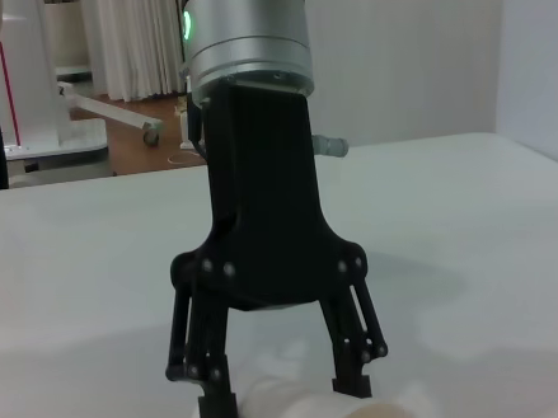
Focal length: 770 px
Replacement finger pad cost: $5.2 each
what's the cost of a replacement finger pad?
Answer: $5.2 each
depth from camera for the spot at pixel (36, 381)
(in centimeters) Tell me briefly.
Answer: Approximately 44.2 cm.
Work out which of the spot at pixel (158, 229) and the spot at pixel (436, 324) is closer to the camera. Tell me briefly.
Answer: Pretty sure it's the spot at pixel (436, 324).
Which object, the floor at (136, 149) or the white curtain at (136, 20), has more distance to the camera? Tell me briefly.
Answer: The white curtain lies farther out.
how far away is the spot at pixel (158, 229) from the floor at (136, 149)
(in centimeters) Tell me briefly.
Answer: It comes to 220.3 cm.
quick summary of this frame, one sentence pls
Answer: A black two-finger gripper on a silver robot wrist points down at a pale rounded object over a white surface, with a curtain and brown floor in the background.
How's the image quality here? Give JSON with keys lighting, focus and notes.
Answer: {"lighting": "bright, with soft shadows on the white surface", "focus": "slightly soft", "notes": "pale object at the bottom is cut off by the frame edge and blends into the white surface"}
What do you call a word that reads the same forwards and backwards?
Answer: It's called a palindrome.
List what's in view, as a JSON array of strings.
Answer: ["black two-finger gripper", "silver robot wrist", "green light", "pale rounded object", "white surface", "pale wall or partition", "white curtain", "brown floor", "white stand with a caster wheel"]
